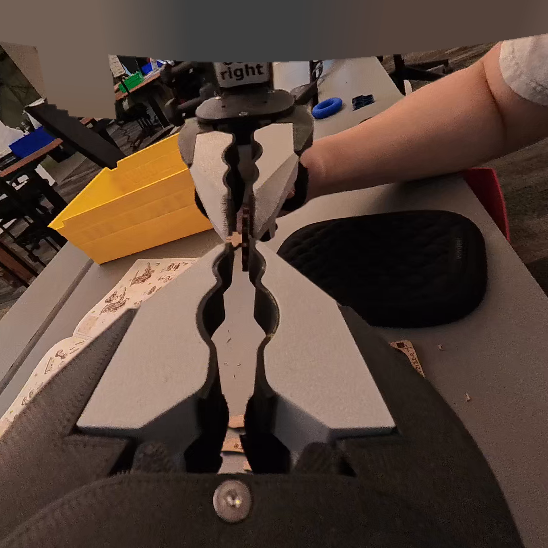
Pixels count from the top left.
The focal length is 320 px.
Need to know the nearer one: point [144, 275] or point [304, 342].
From the camera's viewpoint, the closer of point [144, 275] and point [304, 342] is point [304, 342].
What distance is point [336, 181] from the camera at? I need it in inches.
The z-distance from the camera to point [336, 181] is 13.5 inches.
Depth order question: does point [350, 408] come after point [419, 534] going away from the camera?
Yes.
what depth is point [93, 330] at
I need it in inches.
Along the camera's viewing axis, point [93, 330] is 15.9 inches out.
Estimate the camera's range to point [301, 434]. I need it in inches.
Point [301, 434] sits 2.7 inches from the camera.
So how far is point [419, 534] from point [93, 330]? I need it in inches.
The distance from point [419, 534] to point [93, 330] is 17.3 inches.
